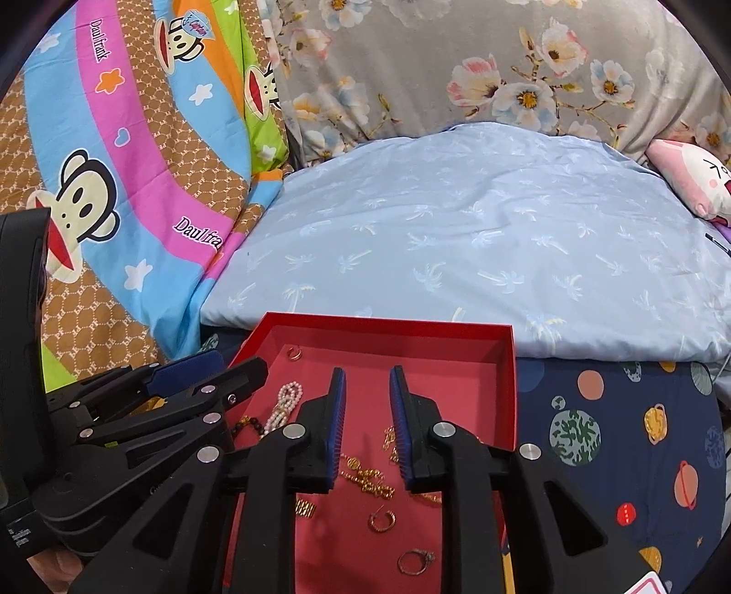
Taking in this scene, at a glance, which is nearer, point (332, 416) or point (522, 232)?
point (332, 416)

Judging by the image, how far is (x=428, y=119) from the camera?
0.774m

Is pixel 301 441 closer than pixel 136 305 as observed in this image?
Yes

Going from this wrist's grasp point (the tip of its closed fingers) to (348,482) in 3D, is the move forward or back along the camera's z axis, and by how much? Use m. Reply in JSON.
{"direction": "forward", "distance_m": 0.058}

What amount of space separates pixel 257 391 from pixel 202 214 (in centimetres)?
38.1

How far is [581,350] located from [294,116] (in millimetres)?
992

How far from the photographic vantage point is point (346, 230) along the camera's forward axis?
0.422 meters

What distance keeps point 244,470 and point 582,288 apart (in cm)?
32.2

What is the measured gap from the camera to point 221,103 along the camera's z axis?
486mm

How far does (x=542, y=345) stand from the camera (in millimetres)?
212

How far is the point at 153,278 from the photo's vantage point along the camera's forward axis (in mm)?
358

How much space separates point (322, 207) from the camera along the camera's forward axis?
524mm

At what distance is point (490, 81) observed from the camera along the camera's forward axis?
0.592 metres

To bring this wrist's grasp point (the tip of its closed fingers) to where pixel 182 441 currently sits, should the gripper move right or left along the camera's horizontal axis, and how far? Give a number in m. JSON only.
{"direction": "left", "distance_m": 0.058}

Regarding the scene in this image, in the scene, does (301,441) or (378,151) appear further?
(378,151)

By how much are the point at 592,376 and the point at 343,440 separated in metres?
0.234

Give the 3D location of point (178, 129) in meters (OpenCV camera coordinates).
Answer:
(-0.430, -0.407, 0.439)

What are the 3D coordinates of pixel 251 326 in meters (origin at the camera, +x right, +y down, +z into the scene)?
(-0.140, 0.023, 0.324)

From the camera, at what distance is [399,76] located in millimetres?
668

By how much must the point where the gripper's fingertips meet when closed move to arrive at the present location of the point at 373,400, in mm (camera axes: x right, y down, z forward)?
(5, 45, 112)

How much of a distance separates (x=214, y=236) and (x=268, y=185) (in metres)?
0.262

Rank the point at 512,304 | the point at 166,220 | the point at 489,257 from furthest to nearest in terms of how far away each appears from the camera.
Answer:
the point at 166,220 > the point at 489,257 > the point at 512,304

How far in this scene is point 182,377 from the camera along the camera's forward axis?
14.3 centimetres

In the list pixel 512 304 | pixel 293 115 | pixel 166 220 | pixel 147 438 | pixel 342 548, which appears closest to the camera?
pixel 147 438

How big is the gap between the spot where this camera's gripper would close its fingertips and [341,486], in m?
0.117

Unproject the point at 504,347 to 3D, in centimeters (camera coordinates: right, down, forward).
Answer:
(11.5, 3.3, 21.7)

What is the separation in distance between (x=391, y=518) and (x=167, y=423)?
0.161m
